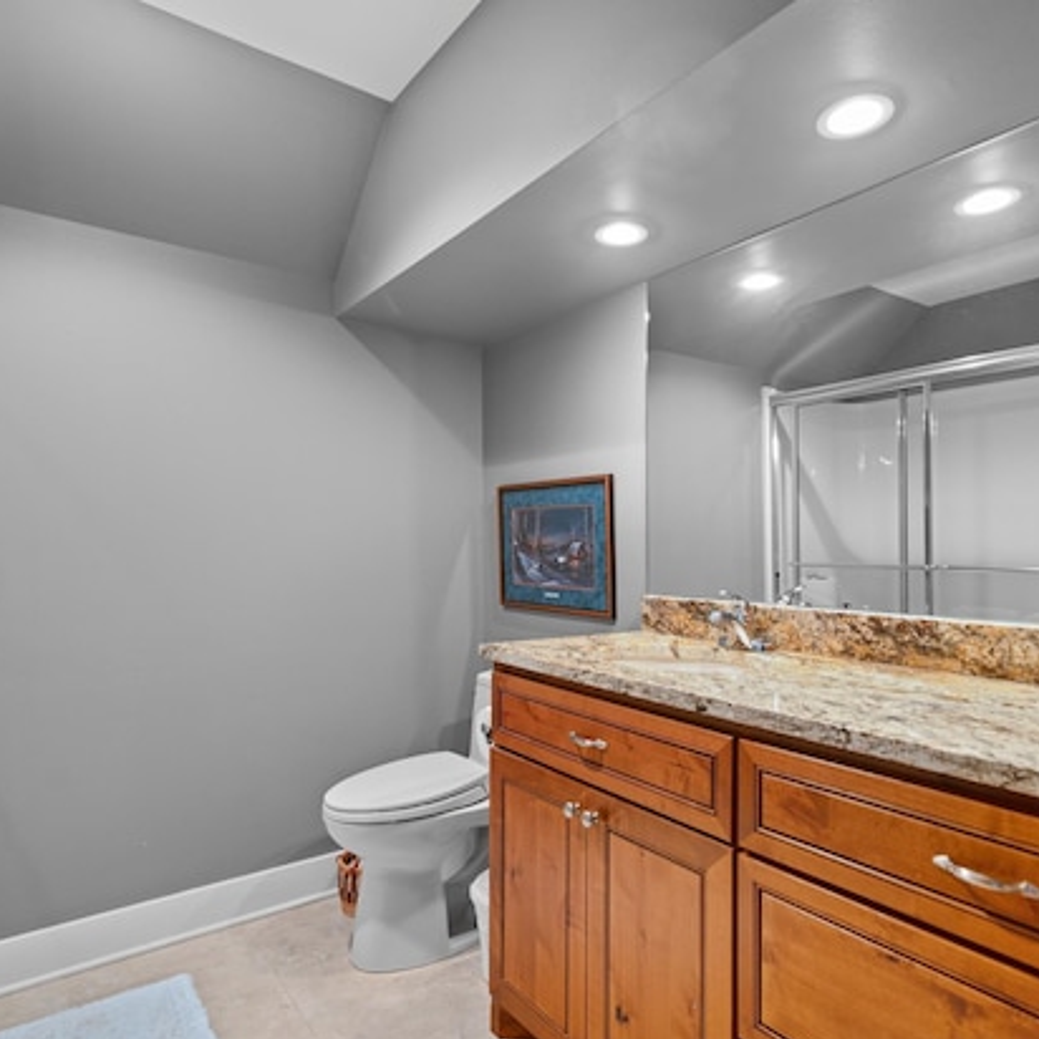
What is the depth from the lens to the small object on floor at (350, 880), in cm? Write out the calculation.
Opposite edges: (348, 851), (350, 918)
Physical size across the line of sight ≈ 23.0 cm
Size in pixels = √((350 - 348)² + (918 - 851)²) = 67 px
Focal length ≈ 670 px
Depth = focal length × physical size / size in pixels = 670 × 23.0 / 67 = 230.0 cm
